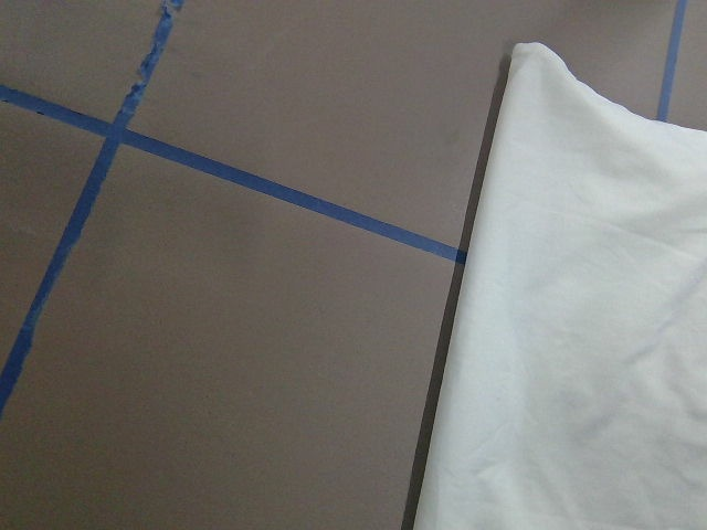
What is the depth value of pixel 678,266? A rough figure will do.
=> ~413 mm
Estimate the distance from the camera to pixel 619,368. A rough figure will do.
=> ~385 mm
Estimate how far pixel 282,147 lies from pixel 287,18 in the physical scene. A rough figure will do.
=> ~101 mm
What's the as-the-crow-flies distance from pixel 129,66 to pixel 341,343? A rough figure will do.
=> ~238 mm
Pixel 129,66 is how far from the camera? A rough figure will do.
=> ~350 mm
Work out how far pixel 287,18 is from the camera's viewpoint. A rough figure will do.
=> ~380 mm
From the camera, how far is pixel 341,343? A rough figure will do.
=> ~349 mm
